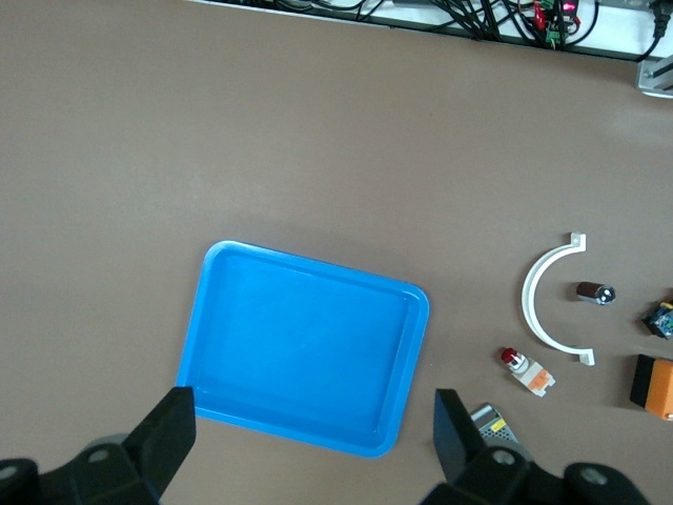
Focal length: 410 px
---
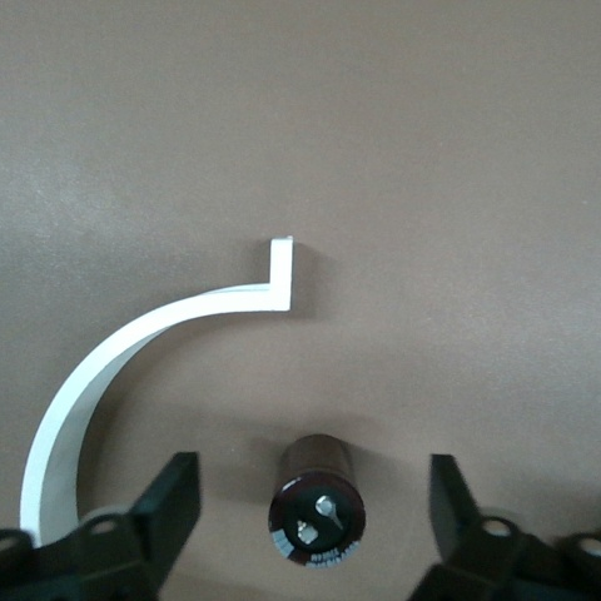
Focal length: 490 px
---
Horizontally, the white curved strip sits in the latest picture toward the left.
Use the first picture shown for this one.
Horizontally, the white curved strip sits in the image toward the right.
